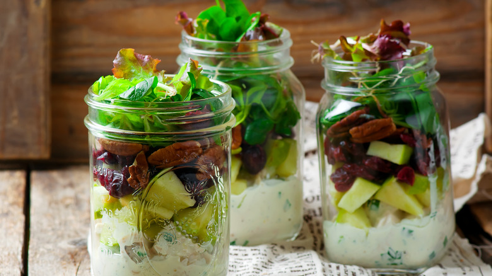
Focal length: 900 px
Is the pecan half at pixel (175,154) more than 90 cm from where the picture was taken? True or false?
false
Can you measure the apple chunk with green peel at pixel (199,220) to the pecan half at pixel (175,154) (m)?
My estimate is 0.040 m.
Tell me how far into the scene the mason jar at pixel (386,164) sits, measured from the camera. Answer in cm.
About 54.1 cm.
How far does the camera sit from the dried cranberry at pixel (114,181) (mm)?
Estimated at 482 mm.
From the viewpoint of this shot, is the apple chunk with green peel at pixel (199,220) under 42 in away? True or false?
true
